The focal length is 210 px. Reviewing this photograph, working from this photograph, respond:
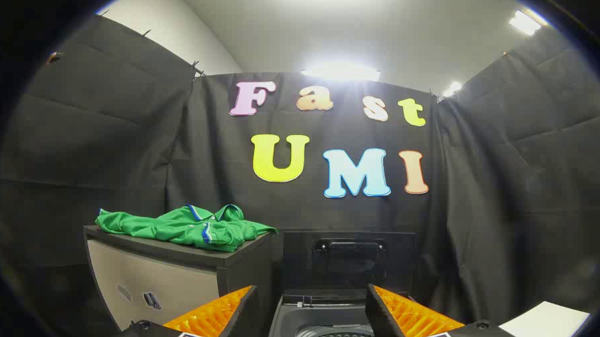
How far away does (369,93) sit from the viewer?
138.5cm

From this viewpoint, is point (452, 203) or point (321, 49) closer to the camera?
point (452, 203)

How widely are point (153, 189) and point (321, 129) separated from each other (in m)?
1.014

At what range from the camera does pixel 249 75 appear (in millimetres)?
1363

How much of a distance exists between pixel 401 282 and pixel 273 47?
248.1 centimetres

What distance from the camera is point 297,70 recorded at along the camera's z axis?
231.4 centimetres

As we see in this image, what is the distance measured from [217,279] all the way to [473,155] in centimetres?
136.4

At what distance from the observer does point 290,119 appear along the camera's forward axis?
4.221 feet

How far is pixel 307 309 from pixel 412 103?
160.1cm

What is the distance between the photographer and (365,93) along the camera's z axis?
1382mm

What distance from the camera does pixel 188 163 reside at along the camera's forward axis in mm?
1076

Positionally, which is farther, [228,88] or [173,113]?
[228,88]

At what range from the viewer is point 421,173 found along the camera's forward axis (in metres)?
1.186

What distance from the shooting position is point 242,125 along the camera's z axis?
123.6 cm

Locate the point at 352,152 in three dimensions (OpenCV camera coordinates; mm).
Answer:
(299, -110, 1207)

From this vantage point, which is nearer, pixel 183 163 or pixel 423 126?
pixel 183 163

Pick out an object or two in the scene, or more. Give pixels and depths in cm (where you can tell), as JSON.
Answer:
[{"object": "white sheet", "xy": [545, 324]}, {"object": "dark cabinet", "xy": [172, 274], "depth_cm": 24.6}, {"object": "green shirt", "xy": [188, 226]}]

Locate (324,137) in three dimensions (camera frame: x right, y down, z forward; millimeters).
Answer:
(141, -208, 1242)
